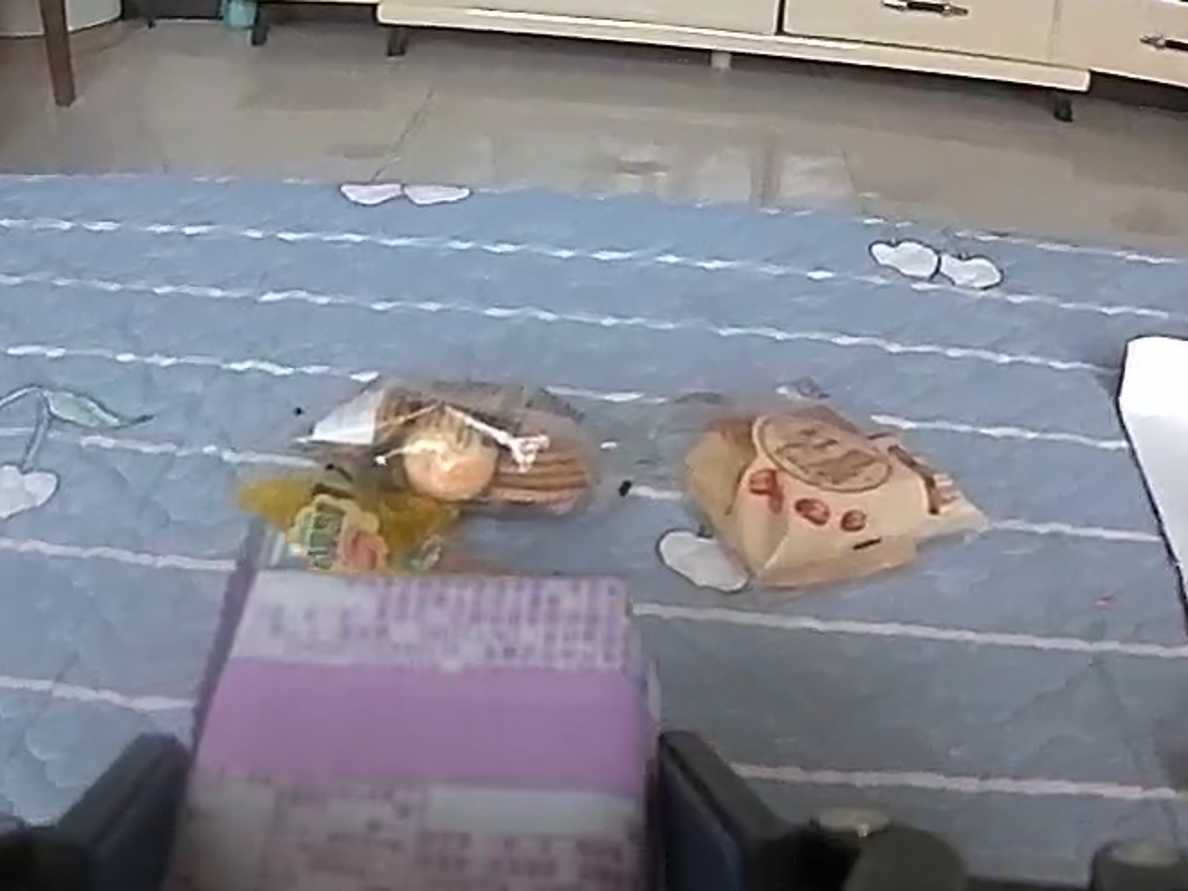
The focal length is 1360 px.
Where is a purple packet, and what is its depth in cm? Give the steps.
Position in the image: (413, 772)
Edge pixels: (194, 759), (647, 826)
Size in pixels = √((647 − 194)² + (826 − 759)²) = 458 px
Physical size ≈ 4.4 cm
Distance = focal length × physical size ÷ size in pixels = 1360 × 4.4 ÷ 458 = 13.1 cm
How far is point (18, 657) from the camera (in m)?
0.38
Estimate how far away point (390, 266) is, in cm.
62.0
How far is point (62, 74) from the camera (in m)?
2.41
